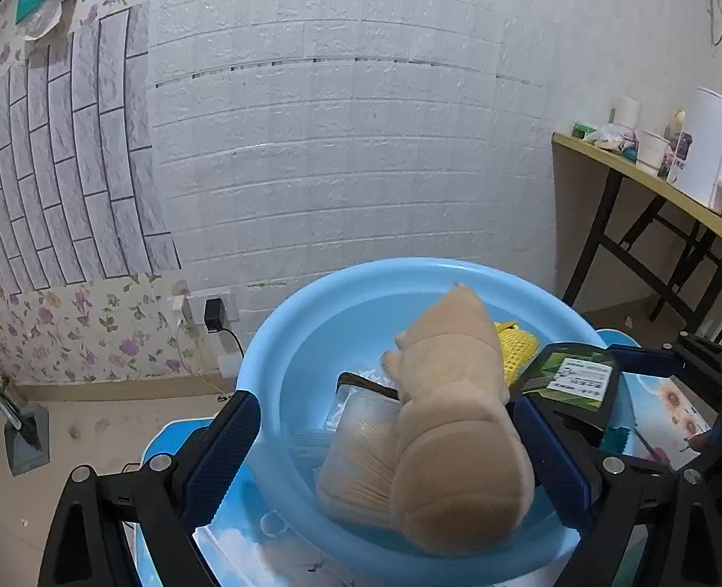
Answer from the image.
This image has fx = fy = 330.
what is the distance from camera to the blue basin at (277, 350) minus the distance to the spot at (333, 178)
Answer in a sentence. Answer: I'd say -41.4 cm.
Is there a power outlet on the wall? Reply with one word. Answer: Yes
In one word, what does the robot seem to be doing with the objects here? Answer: Sorting
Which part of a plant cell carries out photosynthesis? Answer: The chloroplast
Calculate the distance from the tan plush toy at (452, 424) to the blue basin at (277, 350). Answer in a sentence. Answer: I'd say 14.0 cm.
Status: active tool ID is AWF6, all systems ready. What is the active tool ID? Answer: The active tool ID is AWF6.
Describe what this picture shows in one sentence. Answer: A light blue basin holding a tan plush toy, a clear container of thin sticks and other items sits between dark gripper fingers in a room with brick-patterned walls.
